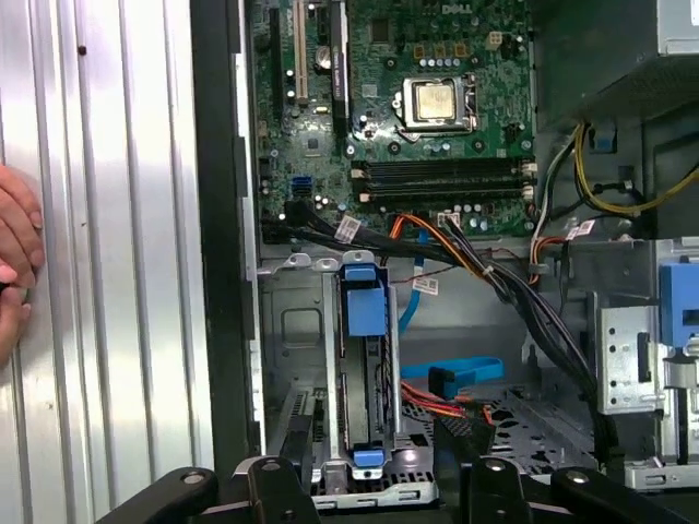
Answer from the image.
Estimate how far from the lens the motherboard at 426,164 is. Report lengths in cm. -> about 38.0 cm
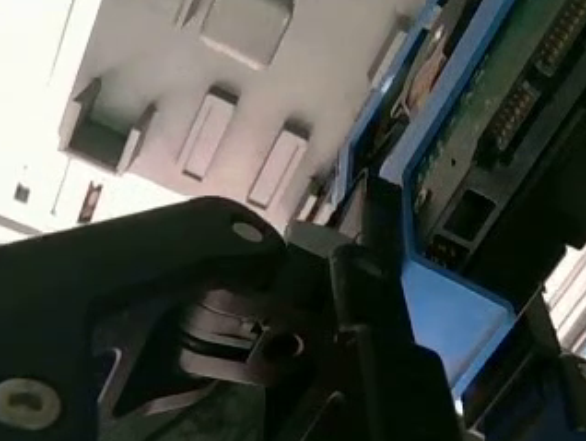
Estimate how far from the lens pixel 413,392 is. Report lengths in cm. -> about 8.8 cm
